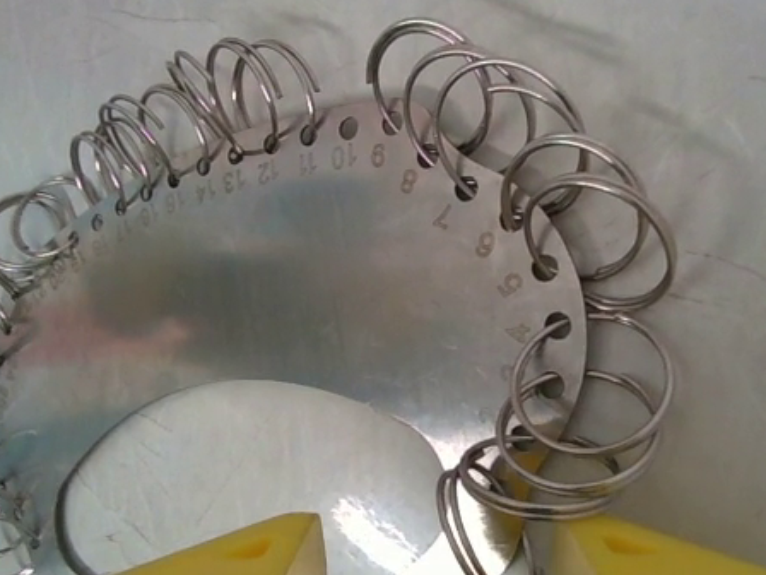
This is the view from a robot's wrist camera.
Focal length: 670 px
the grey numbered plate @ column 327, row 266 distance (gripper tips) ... 2 inches
